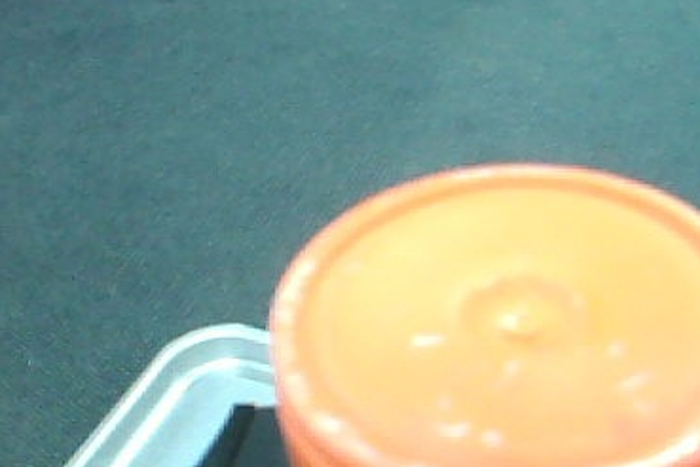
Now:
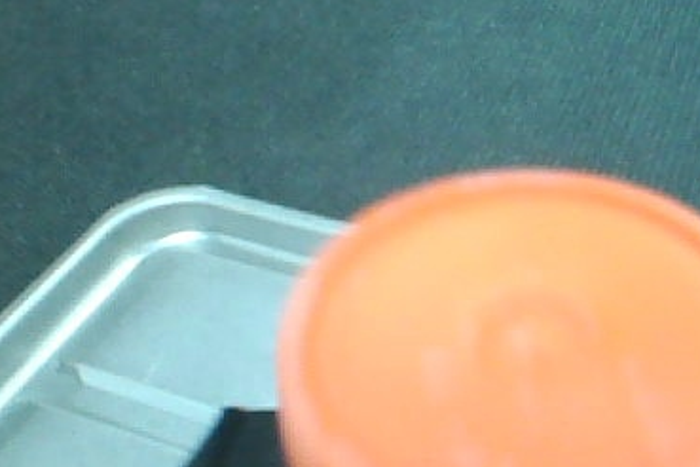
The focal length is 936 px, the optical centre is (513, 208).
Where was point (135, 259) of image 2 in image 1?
[185, 384]
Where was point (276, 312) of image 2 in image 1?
hidden
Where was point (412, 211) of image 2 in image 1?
moved
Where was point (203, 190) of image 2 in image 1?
[237, 327]
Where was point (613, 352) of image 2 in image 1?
moved
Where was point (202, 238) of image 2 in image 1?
[236, 364]
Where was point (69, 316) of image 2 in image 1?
[139, 432]
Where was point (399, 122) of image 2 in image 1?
hidden
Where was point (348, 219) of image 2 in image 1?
hidden
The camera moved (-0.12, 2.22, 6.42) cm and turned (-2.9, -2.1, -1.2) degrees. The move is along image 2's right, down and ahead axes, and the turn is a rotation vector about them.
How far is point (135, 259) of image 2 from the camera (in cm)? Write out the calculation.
In image 1: (185, 384)
Lens distortion: small
Corrected for the turn = (185, 384) rotated by (2.9, 2.1, 1.2) degrees = (222, 327)
Shift in x = 222 - 135 = 87 px
Pixels from centre = 222 - 513 = -291 px
Depth = (focal length * move right - pixels from centre * move ahead) / shift = (936 * (-0.12) - (-291) * 6.42) / 87 = (-112.32 - (-1868.22)) / 87 = 1755.9 / 87 = 20.2 cm
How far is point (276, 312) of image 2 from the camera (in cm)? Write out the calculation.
In image 1: hidden, so can't triangulate
Estimated depth ~ 18.9 cm
